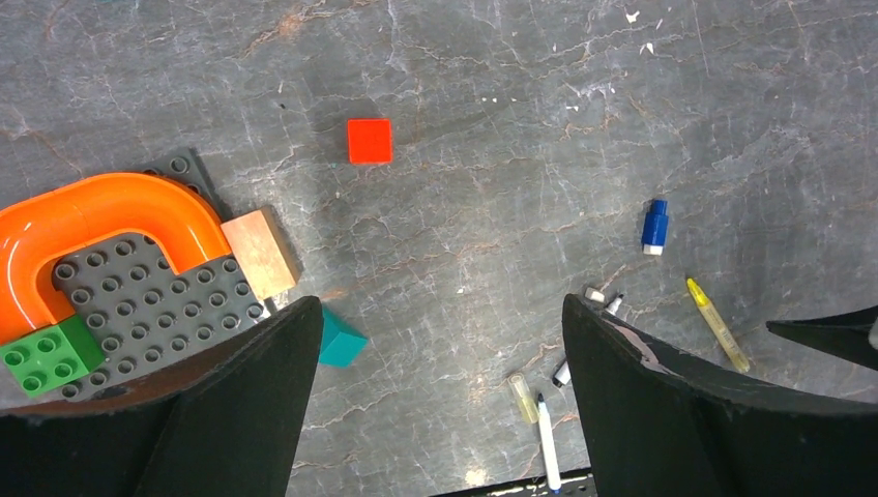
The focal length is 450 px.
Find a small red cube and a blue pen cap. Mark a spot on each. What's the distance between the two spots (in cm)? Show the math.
Small red cube: pixel (370, 144), depth ≈ 26.3 cm
Blue pen cap: pixel (656, 217), depth ≈ 33.3 cm
Difference in the image plane ≈ 20.5 cm
Depth difference = 33.3 − 26.3 = 7.0 cm
Distance = √(difference in the image plane² + depth difference²) = √(20.5² + 7.0²) = 21.7 cm
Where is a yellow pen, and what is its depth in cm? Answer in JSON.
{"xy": [705, 305], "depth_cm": 36.4}
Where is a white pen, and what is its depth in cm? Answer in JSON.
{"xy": [553, 475], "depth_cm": 35.3}
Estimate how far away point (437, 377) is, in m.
0.323
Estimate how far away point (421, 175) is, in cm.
29.7
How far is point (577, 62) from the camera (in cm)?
30.9
